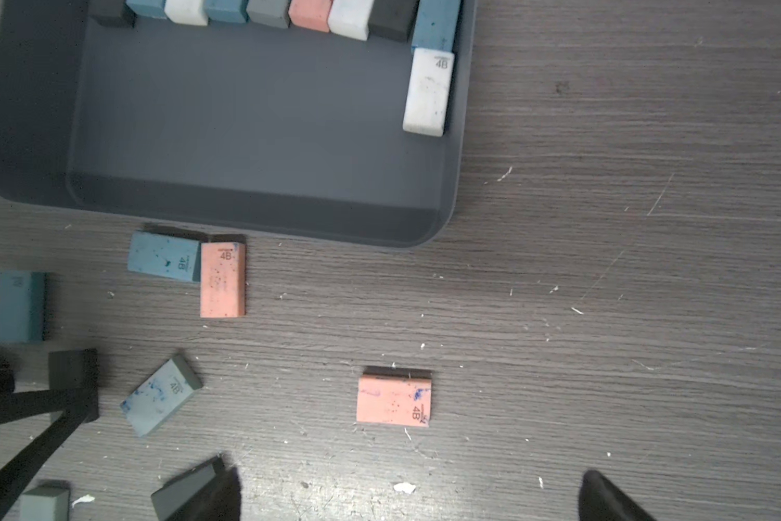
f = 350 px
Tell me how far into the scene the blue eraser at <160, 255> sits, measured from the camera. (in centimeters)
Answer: 22.1
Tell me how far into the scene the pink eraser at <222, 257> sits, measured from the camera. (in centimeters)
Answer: 21.8
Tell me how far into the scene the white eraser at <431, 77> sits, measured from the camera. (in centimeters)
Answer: 21.0
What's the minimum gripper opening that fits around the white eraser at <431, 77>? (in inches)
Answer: 1.0
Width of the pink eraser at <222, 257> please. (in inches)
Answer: 1.0
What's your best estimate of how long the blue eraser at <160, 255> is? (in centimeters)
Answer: 4.6
